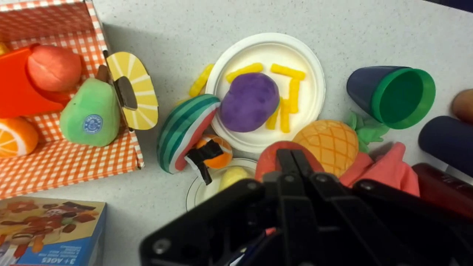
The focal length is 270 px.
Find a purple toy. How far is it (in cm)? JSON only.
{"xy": [249, 102], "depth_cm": 33.2}
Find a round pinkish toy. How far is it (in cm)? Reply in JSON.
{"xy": [55, 68], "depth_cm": 29.0}
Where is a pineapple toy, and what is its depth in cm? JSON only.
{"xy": [329, 145], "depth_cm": 35.7}
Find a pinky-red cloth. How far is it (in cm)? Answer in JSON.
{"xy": [393, 171], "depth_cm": 43.3}
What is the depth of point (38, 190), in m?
0.291
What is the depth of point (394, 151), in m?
0.439
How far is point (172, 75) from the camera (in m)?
0.367
